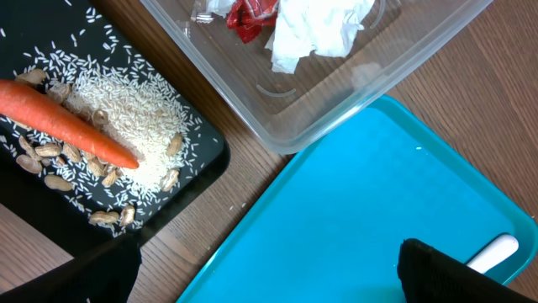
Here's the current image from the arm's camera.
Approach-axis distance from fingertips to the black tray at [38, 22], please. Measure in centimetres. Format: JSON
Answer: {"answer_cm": 19.2}
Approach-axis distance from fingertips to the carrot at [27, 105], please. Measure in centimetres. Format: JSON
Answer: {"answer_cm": 14.9}
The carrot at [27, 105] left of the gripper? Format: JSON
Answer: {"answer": true}
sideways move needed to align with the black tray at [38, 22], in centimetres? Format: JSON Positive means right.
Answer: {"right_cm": -20.3}
